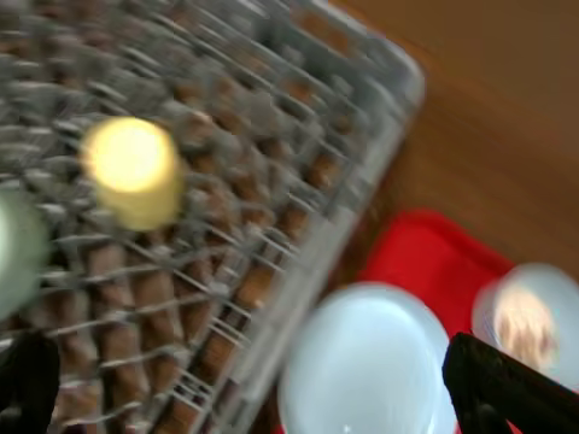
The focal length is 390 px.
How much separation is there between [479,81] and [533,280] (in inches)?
10.28

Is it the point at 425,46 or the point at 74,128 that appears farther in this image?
the point at 425,46

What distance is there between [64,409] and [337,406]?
243 mm

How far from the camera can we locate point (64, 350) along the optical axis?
32.0 cm

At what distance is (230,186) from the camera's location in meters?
0.398

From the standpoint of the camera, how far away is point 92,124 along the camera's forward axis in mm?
369

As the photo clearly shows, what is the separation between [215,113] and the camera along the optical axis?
1.352 ft

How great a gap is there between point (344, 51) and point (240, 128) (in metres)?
0.130

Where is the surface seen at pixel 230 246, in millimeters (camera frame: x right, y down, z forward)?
(-58, 29, 378)

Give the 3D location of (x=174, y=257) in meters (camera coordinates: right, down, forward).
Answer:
(-0.109, 0.038, 0.360)

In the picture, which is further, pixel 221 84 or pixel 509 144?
pixel 509 144

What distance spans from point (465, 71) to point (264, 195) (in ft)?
1.072

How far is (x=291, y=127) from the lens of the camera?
0.429 metres

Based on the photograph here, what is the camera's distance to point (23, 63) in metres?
0.359

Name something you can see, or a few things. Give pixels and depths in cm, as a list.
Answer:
- yellow cup [133,170]: 26.5 cm

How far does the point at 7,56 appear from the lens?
1.175 feet

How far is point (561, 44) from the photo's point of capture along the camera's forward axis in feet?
1.933
